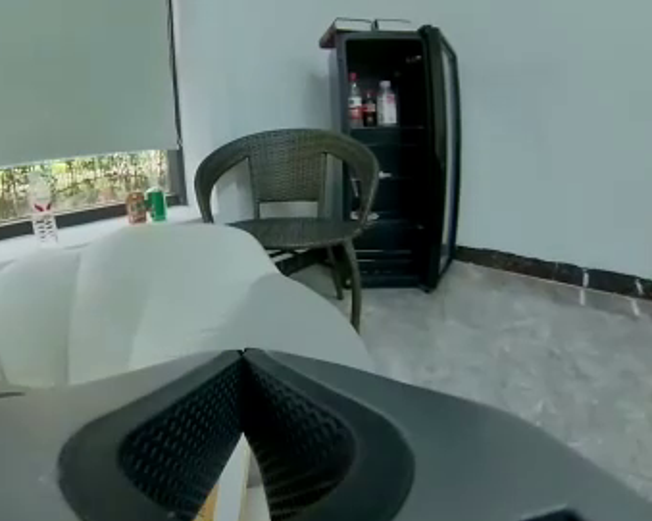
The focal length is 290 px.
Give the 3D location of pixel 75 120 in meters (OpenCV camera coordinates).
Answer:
(-0.820, -0.457, 0.658)

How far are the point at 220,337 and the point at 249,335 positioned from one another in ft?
0.196

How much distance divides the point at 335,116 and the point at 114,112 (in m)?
0.978

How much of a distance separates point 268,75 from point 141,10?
1.952ft

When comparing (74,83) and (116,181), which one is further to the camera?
(116,181)

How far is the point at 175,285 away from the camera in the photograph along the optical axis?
1.473 ft

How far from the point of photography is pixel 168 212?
0.988m

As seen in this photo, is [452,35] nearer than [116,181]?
No

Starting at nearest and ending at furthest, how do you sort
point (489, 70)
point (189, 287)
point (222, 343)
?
point (222, 343) → point (189, 287) → point (489, 70)

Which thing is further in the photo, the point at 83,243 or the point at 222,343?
the point at 83,243

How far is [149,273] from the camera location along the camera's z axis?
466mm

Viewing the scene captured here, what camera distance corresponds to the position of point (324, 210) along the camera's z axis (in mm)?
1041

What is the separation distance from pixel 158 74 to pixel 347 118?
0.778 m

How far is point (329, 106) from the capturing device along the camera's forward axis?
1404 mm

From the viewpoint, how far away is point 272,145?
96.4 cm

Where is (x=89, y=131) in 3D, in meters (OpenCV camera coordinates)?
(-0.791, -0.427, 0.705)

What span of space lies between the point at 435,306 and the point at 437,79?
87.3 cm

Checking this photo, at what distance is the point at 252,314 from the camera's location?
38.6cm

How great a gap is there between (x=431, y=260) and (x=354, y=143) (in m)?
0.611

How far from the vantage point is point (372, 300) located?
1219 mm

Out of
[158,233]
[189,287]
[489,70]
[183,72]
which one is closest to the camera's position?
[189,287]

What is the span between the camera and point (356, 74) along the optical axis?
1.071 metres

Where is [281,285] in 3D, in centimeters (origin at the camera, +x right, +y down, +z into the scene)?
(-6.1, 3.6, 41.0)
